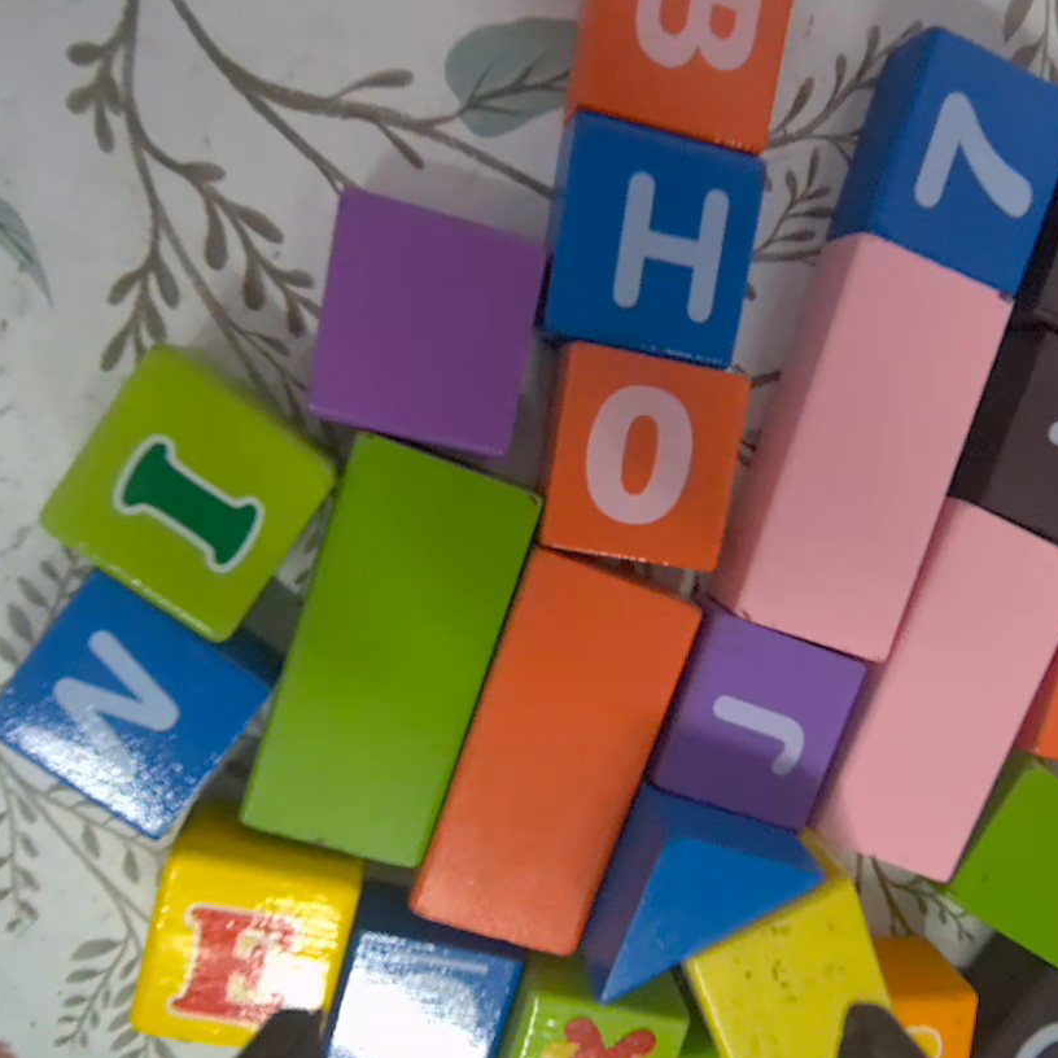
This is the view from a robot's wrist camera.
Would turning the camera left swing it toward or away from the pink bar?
Away from.

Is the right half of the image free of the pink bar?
No.

